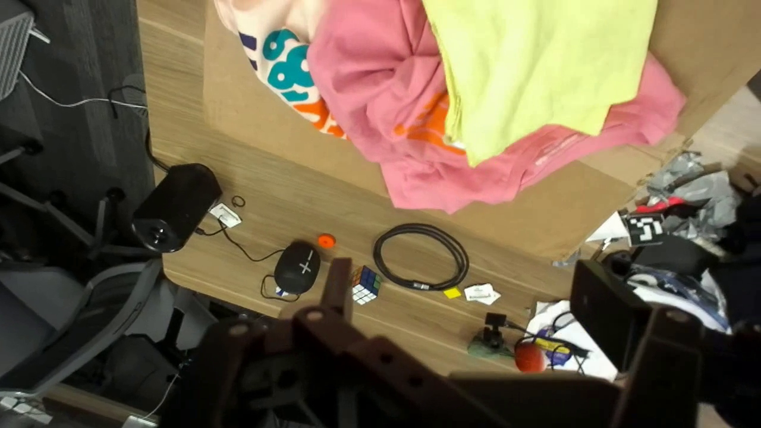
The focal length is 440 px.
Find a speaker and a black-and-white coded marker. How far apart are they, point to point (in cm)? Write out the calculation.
Speaker: pixel (295, 270), depth ≈ 96.6 cm
Black-and-white coded marker: pixel (645, 229), depth ≈ 78.7 cm
Offset across the image ≈ 67.4 cm
Depth offset = 96.6 - 78.7 = 17.9 cm
Total distance = sqrt(offset across the image^2 + depth offset^2) = sqrt(67.4^2 + 17.9^2) = 69.7 cm
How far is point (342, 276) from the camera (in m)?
0.141
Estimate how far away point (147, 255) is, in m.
2.315
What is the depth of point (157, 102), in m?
0.827
